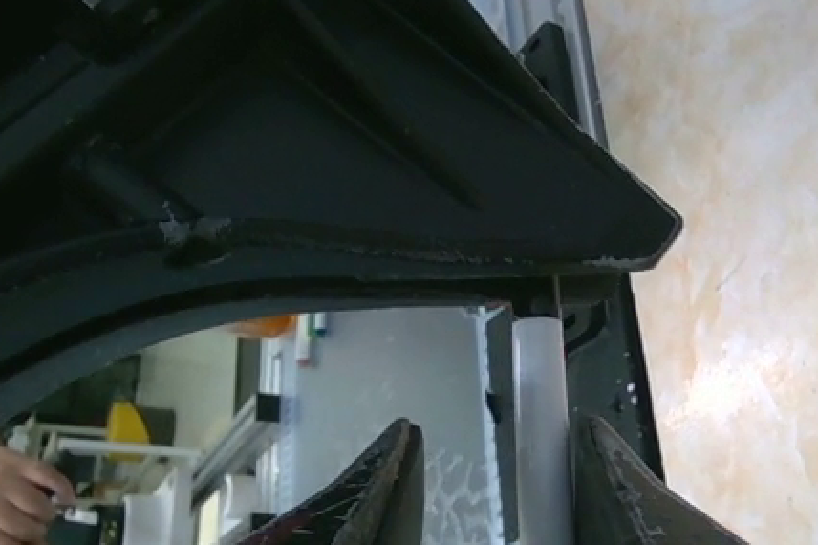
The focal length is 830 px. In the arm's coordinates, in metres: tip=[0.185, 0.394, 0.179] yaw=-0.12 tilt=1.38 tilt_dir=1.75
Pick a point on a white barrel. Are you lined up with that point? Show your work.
White barrel: at (547, 509)
Going straight down, the gripper lands at: (500, 435)
Offset right in the picture ≈ 0.012 m
Offset up in the picture ≈ -0.015 m
Picture right, in the arm's axes = (cos(yaw), sin(yaw)) = (cos(-0.12), sin(-0.12)) = (0.993, -0.120)
Picture up, in the arm's axes = (-sin(yaw), cos(yaw)) = (0.120, 0.993)
Move = offset right * picture right + offset up * picture up = 0.012 * (0.993, -0.120) + (-0.015) * (0.120, 0.993) = (0.010, -0.016) m
New position = tip + move = (0.185, 0.394) + (0.010, -0.016) = (0.195, 0.378) m
Length of the move = sqrt(0.010^2 + (-0.016)^2) = 0.019 m
Lined up (within 0.02 m)? 0.019 < 0.02, so yes
